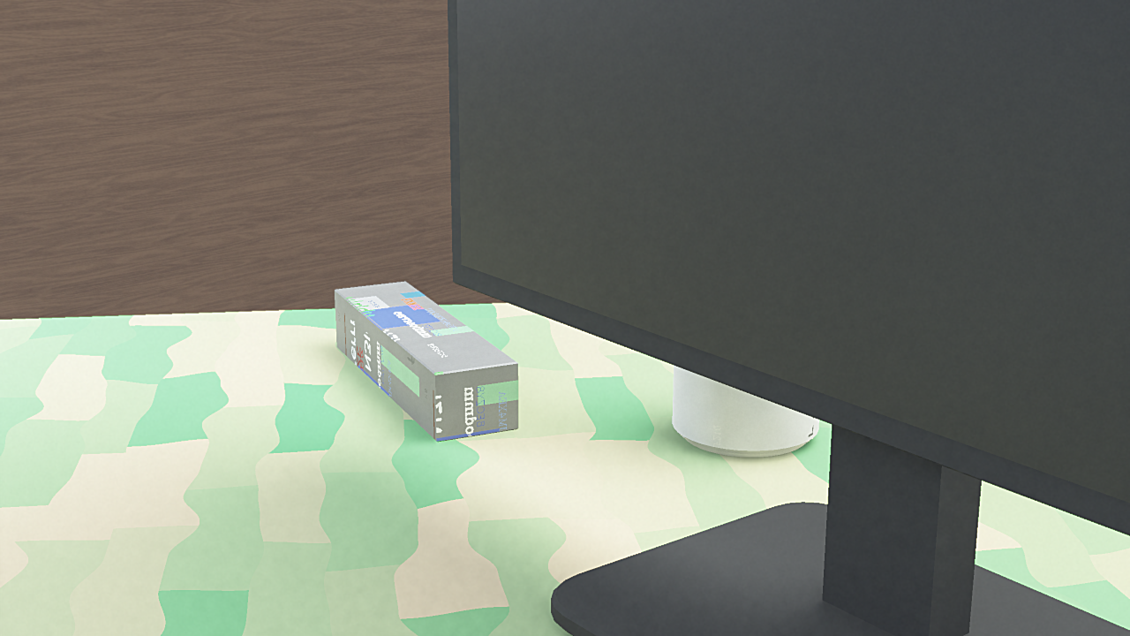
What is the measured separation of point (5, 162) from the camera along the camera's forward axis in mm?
2988

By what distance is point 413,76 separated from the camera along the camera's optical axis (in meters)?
3.585

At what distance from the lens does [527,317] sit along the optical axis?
1.068 meters

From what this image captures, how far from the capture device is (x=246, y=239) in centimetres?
338.2

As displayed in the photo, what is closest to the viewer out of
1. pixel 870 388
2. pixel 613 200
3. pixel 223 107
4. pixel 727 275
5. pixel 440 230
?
pixel 870 388

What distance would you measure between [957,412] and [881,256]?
63 millimetres

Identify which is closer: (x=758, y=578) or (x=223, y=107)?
(x=758, y=578)

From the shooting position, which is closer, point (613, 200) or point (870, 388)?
point (870, 388)

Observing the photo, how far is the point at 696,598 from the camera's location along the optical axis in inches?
25.34

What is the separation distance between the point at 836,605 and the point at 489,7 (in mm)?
318

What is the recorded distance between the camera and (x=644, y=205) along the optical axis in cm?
67.3

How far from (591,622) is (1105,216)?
0.257 metres

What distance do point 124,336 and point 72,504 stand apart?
0.915 feet

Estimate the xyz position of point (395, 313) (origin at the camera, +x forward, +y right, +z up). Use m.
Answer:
(0.938, -0.102, 0.003)

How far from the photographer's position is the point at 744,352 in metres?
0.639

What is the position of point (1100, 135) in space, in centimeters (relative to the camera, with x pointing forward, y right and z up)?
(49.1, 16.8, 5.7)

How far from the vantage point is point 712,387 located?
2.659 feet
